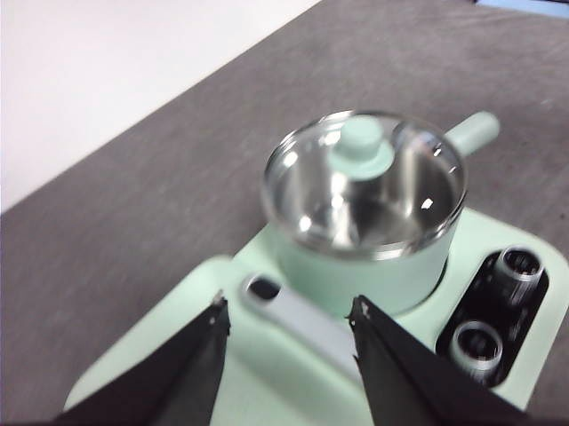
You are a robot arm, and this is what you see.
range to the spot at (97, 202) (m): 0.56
distance to the spot at (504, 180) minus distance to the spot at (479, 145) (m): 0.10
depth separation the spot at (389, 374) to the spot at (136, 303) (m): 0.35
camera range to the spot at (194, 363) (m): 0.09
lens-to-spot at (7, 30) distance (m): 0.49
the spot at (7, 30) to the spot at (389, 374) dist (m): 0.60
measured distance the spot at (479, 145) to the spot at (194, 363) (m): 0.37
